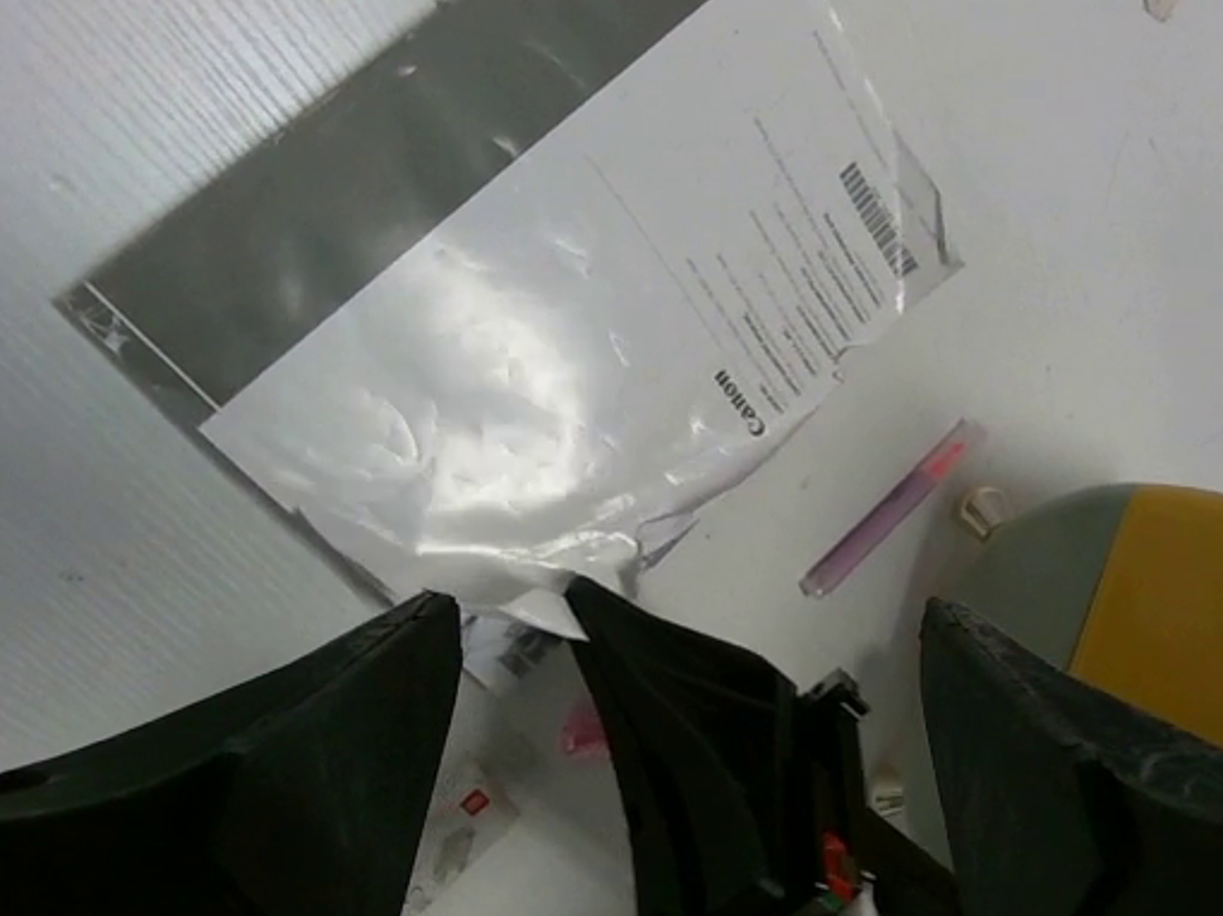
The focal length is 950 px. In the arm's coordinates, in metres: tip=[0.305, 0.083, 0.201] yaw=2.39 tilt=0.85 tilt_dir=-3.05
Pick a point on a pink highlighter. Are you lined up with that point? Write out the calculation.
Pink highlighter: pixel (934, 471)
Going straight down, the gripper lands at: (347, 427)
Error right in the picture ≈ 0.271 m
Error up in the picture ≈ -0.053 m
Picture right, in the arm's axes = (cos(yaw), sin(yaw)) = (cos(2.39), sin(2.39)) = (-0.731, 0.683)
Picture up, in the arm's axes = (-sin(yaw), cos(yaw)) = (-0.683, -0.731)
Move = error right × picture right + error up × picture up = 0.271 × (-0.731, 0.683) + (-0.053) × (-0.683, -0.731) = (-0.162, 0.224) m
Goal = tip + move = (0.305, 0.083) + (-0.162, 0.224) = (0.143, 0.307) m
Length of the move = √((-0.162)² + 0.224²) = 0.276 m
Lined up (within 0.02 m)? 0.276 ≥ 0.02, so no
